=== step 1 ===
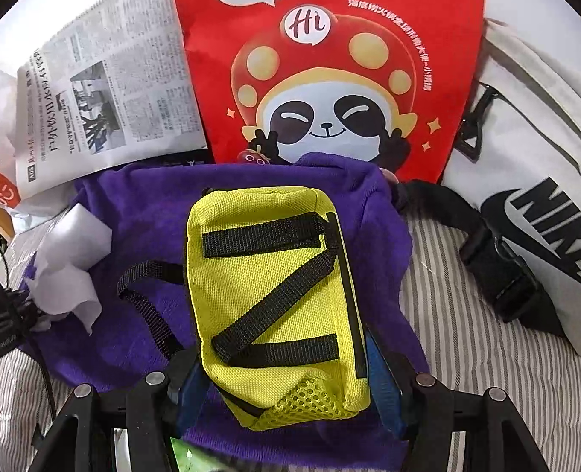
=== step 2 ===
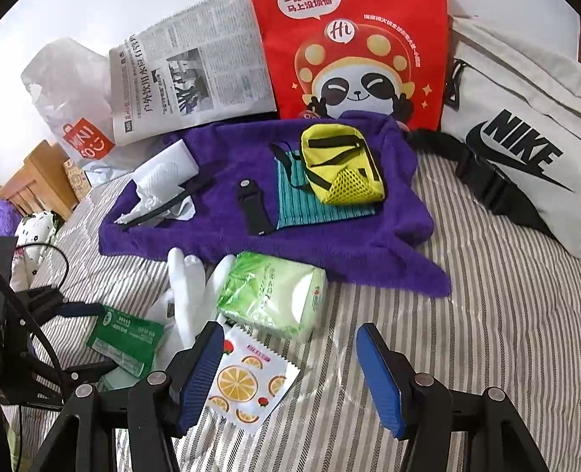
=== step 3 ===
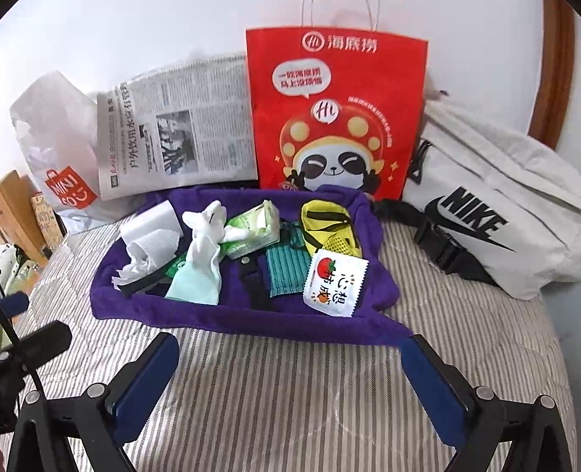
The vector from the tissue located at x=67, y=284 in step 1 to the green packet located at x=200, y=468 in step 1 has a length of 7 in.
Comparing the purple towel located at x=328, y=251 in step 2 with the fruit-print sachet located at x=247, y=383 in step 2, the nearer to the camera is the fruit-print sachet.
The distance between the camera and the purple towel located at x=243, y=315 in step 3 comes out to 10 in.
